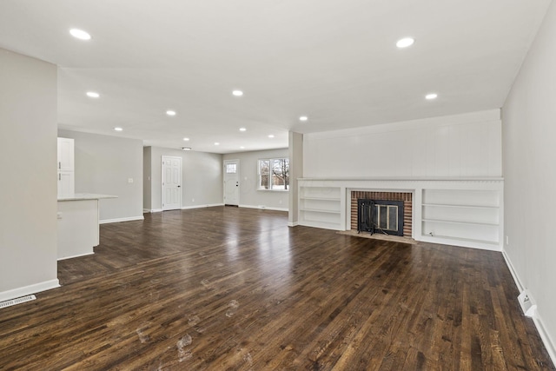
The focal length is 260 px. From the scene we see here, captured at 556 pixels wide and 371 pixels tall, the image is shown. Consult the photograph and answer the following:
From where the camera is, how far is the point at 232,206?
11883mm

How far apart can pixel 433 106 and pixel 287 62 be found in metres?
3.12

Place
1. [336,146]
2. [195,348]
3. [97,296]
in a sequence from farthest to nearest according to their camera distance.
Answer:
1. [336,146]
2. [97,296]
3. [195,348]

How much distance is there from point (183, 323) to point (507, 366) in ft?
7.89

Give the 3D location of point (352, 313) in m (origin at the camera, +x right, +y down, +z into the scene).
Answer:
(0.70, 1.20, 2.45)

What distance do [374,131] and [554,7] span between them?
4225mm

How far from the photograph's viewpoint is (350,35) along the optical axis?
7.80ft

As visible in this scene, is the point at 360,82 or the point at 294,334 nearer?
the point at 294,334

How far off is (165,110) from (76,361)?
422 centimetres

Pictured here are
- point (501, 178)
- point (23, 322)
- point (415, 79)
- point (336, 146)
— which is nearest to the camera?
point (23, 322)

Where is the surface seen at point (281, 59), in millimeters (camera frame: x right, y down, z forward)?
(43, -1374, 2857)

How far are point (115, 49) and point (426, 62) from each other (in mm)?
3316

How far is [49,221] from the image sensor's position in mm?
2965

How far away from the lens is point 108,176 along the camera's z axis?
25.1 feet

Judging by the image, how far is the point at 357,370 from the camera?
1.70 meters

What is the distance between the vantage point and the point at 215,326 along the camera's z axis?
222 cm

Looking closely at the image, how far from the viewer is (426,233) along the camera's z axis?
17.8 feet

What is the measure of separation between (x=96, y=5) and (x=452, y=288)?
4.37 m

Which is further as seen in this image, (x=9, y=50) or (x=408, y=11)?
(x=9, y=50)

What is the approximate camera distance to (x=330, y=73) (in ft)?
10.6

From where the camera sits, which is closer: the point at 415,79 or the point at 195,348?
the point at 195,348

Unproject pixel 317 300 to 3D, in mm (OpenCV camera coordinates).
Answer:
(410, 1189, 2717)

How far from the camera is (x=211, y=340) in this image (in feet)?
6.62
